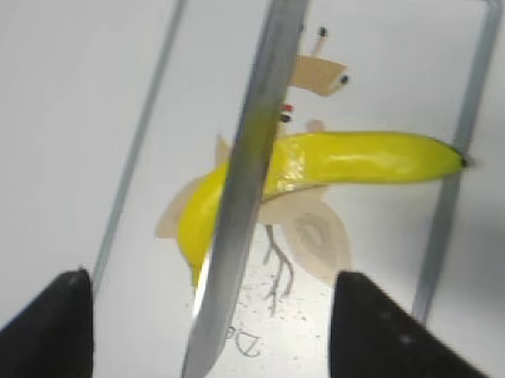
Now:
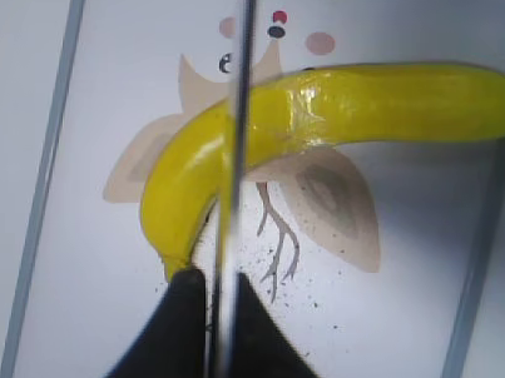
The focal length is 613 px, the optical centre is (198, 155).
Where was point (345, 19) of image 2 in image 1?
[332, 110]
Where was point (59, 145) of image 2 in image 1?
[127, 193]
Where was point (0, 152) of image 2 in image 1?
[85, 197]
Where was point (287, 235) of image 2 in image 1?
[285, 265]
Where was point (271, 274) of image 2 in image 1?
[271, 294]
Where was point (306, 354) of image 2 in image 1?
[295, 359]
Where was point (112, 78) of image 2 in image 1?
[169, 146]
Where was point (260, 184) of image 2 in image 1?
[267, 226]
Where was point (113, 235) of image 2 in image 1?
[158, 261]
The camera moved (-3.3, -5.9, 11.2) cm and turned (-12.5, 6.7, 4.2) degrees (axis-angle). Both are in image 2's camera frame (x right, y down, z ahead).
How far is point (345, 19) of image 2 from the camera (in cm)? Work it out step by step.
Same point in image 1: (332, 110)
Lens distortion: small
With the camera's turn undone = (332, 110) rotated by (12.5, -6.7, -4.2) degrees = (254, -34)
Parallax in x = 254 - 345 = -91 px
Pixels from centre = 254 - 198 = 56 px
Depth = (focal length * move right - pixels from centre * move ahead) / parallax = (613 * (-3.3) - 56 * 11.2) / (-91) = (-2022.9 - 627.2) / (-91) = -2650.1 / (-91) = 29.1 cm
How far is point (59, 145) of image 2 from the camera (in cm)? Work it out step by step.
Same point in image 1: (127, 193)
Lens distortion: small
With the camera's turn undone = (127, 193) rotated by (12.5, -6.7, -4.2) degrees = (50, 66)
Parallax in y = 66 - 145 = -79 px
Pixels from centre = 66 - 155 = -89 px
Depth = (focal length * move down - pixels from centre * move ahead) / parallax = (613 * (-5.9) - (-89) * 11.2) / (-79) = (-3616.7 - (-996.8)) / (-79) = -2619.9 / (-79) = 33.2 cm
